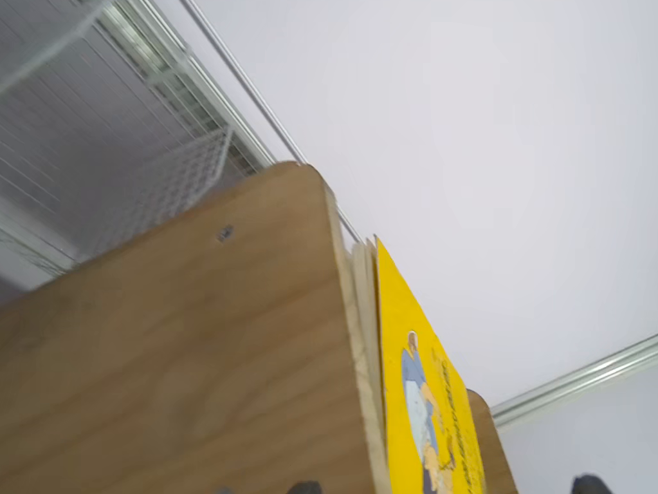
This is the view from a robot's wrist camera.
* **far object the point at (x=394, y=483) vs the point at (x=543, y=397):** The point at (x=543, y=397).
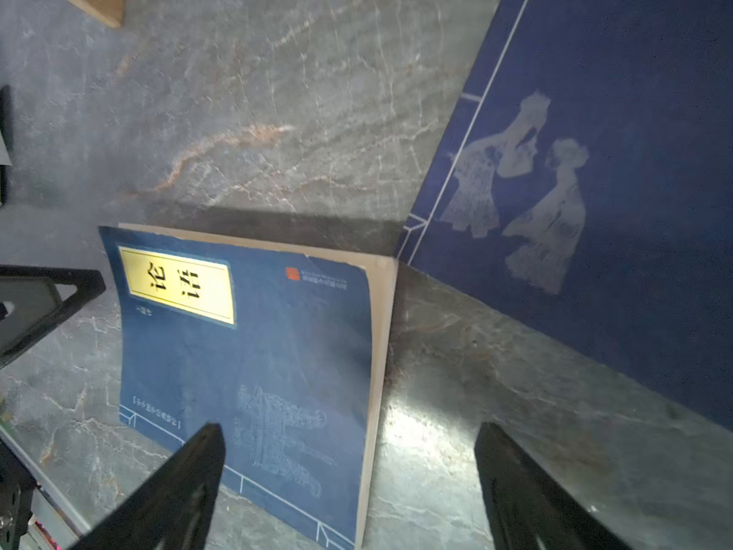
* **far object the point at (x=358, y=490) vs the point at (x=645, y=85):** The point at (x=358, y=490).
